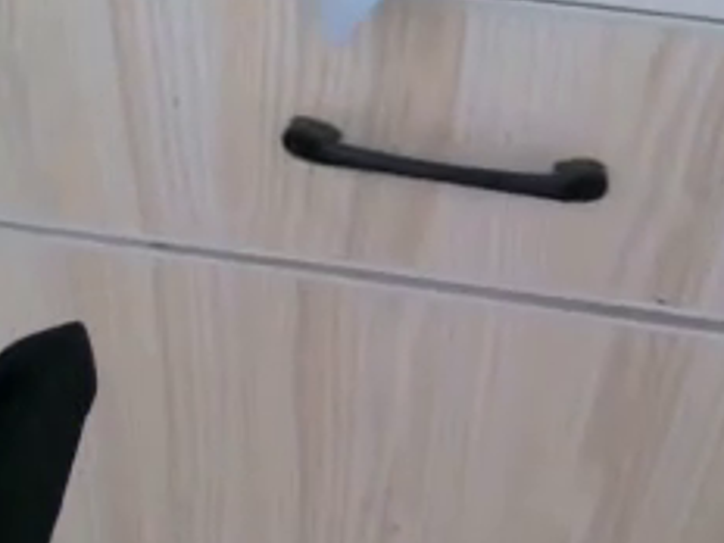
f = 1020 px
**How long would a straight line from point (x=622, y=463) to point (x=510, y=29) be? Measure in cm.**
roughly 22 cm

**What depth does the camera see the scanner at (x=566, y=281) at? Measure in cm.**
not in frame

